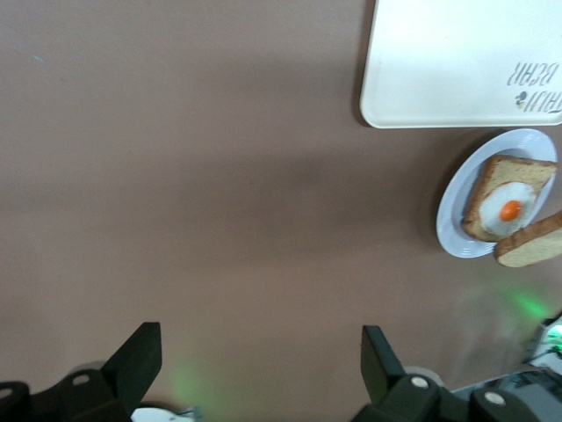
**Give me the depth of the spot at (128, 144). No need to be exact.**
In this image, the depth of the spot at (128, 144) is roughly 36 centimetres.

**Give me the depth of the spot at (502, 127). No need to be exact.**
In this image, the depth of the spot at (502, 127) is roughly 51 centimetres.

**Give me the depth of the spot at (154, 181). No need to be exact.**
In this image, the depth of the spot at (154, 181) is roughly 38 centimetres.

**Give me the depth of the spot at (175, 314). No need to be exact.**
In this image, the depth of the spot at (175, 314) is roughly 48 centimetres.

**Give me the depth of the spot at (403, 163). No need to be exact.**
In this image, the depth of the spot at (403, 163) is roughly 48 centimetres.

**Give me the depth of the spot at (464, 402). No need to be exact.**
In this image, the depth of the spot at (464, 402) is roughly 10 centimetres.

